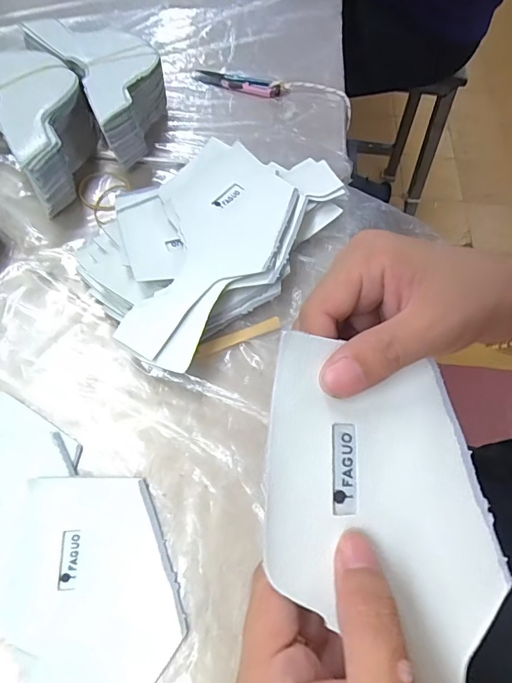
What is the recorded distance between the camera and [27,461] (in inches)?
12.26

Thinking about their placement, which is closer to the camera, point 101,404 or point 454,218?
point 101,404

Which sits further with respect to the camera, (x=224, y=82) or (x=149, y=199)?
(x=224, y=82)

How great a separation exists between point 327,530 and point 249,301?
22.8 cm

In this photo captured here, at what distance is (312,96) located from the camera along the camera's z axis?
0.509m

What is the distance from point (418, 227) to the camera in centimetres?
49.6

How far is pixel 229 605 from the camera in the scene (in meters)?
0.285

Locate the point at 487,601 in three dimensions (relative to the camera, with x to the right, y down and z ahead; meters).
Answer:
(0.095, 0.107, 0.184)

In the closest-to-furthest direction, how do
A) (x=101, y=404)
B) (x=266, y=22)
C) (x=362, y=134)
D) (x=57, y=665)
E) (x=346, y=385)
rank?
(x=346, y=385)
(x=57, y=665)
(x=101, y=404)
(x=266, y=22)
(x=362, y=134)

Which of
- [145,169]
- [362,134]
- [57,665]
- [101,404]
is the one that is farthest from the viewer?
[362,134]

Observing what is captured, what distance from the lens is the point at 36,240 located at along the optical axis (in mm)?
400

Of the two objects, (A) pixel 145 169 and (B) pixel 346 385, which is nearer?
(B) pixel 346 385

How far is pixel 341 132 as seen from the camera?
486mm

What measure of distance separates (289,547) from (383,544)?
41 millimetres

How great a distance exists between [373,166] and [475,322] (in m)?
1.374

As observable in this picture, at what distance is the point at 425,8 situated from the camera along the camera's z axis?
0.809 meters

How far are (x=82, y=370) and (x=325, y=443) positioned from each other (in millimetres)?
234

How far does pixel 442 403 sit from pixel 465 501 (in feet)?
0.139

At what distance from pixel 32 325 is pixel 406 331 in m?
0.304

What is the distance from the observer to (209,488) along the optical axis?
1.045 feet

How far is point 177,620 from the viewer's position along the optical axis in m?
0.280

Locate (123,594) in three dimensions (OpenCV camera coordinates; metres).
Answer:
(-0.084, 0.161, 0.284)

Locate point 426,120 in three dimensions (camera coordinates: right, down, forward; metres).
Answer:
(0.492, -0.638, 1.289)
